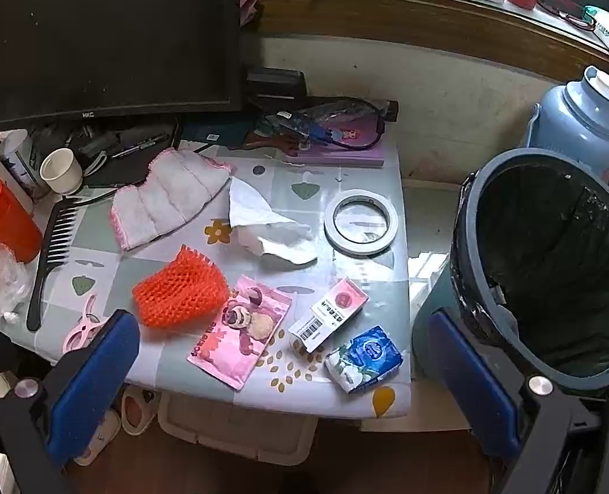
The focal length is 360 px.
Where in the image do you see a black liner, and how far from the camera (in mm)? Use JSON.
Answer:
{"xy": [552, 269], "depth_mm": 427}

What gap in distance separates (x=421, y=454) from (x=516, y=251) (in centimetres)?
85.2

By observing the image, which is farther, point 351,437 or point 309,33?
point 351,437

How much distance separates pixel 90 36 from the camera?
1.208ft

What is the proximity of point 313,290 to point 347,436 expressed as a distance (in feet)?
2.67

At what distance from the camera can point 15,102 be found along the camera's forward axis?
425mm

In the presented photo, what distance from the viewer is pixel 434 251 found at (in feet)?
2.06

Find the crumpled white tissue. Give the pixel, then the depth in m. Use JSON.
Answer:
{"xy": [267, 223], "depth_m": 0.447}

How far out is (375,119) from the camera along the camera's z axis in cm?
55.7

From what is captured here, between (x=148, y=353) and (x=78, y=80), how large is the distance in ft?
1.36

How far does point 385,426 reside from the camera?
49.0 centimetres

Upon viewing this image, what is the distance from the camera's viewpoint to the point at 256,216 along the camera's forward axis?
1.487 feet

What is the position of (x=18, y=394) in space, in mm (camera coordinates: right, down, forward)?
(-68, 38, 60)

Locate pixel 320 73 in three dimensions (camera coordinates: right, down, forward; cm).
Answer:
(3.1, -29.0, 54.8)

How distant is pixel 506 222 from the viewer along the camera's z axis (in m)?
0.42

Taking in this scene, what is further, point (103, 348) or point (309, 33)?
point (309, 33)

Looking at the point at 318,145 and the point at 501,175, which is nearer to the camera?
the point at 501,175

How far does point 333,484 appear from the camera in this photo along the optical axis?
3.076 ft

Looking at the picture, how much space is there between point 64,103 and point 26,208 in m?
0.20
